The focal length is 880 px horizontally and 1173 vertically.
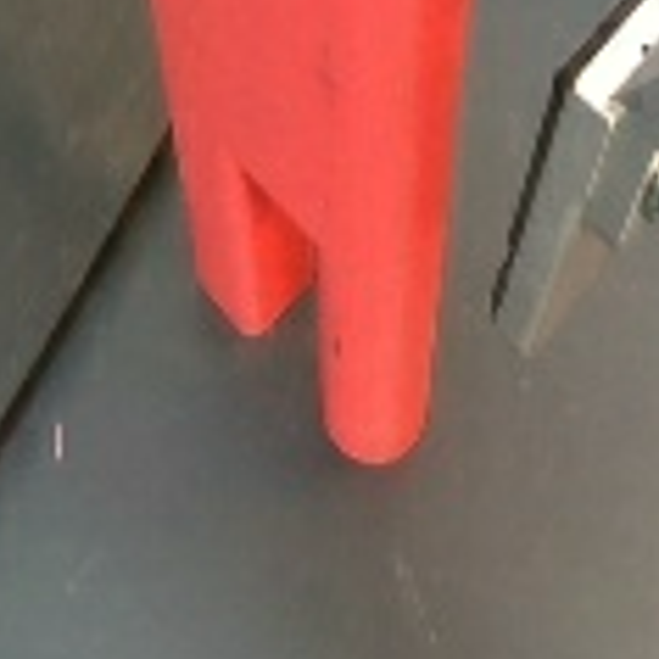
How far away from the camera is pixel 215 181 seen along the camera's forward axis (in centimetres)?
17.7

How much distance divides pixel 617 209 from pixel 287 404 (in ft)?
0.321

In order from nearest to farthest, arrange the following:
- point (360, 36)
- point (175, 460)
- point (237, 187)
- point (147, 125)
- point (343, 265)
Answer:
point (360, 36) → point (343, 265) → point (237, 187) → point (175, 460) → point (147, 125)

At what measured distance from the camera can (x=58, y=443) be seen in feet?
0.644

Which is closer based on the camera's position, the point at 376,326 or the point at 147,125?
the point at 376,326

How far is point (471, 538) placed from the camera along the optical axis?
0.611 feet

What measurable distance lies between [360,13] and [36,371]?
4.78 inches

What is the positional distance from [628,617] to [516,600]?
0.071 ft

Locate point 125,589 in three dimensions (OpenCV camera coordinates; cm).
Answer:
(-4.3, 4.0, 18.2)

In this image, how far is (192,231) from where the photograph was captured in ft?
0.659

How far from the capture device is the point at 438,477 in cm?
19.2

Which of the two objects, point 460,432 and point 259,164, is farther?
point 460,432

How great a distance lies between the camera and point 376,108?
12.6cm

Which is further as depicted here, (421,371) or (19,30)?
(19,30)

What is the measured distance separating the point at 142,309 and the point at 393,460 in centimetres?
6.7

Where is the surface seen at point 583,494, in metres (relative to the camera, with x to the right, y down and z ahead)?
(0.053, 0.026, 0.190)

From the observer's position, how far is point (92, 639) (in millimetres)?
178

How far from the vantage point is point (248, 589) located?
18.2 centimetres

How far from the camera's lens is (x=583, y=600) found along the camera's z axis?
181 millimetres

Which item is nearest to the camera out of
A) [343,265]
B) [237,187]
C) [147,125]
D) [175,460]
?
[343,265]

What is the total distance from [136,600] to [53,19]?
0.342ft

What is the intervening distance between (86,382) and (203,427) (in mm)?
30

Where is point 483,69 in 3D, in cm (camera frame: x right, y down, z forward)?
(4.2, -5.4, 24.4)
